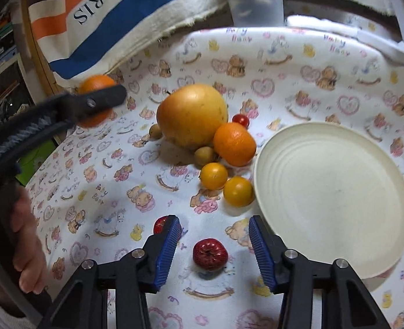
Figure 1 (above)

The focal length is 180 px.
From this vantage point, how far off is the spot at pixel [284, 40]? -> about 170 millimetres
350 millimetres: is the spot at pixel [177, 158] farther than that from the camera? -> no
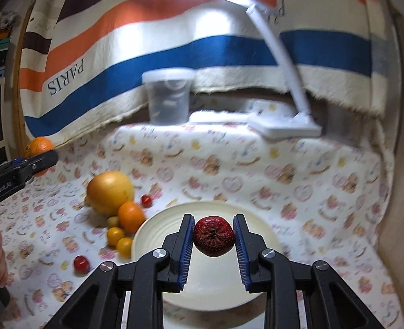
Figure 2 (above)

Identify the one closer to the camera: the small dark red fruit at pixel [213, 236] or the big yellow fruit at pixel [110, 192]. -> the small dark red fruit
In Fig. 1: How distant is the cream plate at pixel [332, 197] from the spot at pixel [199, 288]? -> about 154 millimetres
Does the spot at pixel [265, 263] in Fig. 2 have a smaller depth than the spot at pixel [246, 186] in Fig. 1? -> yes
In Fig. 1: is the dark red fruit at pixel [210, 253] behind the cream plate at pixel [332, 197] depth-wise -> no
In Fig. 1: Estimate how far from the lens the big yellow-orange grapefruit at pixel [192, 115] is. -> about 184 millimetres
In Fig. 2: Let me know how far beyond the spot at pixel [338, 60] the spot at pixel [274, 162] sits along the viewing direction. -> about 113 millimetres
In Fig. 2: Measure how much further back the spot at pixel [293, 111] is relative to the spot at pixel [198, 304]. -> about 203 millimetres
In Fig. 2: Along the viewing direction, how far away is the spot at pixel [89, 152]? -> about 389 millimetres
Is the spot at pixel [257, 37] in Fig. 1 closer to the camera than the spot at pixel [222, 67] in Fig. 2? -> yes
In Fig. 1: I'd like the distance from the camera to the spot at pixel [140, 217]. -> about 182 millimetres
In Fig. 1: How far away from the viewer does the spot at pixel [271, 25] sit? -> about 179 millimetres
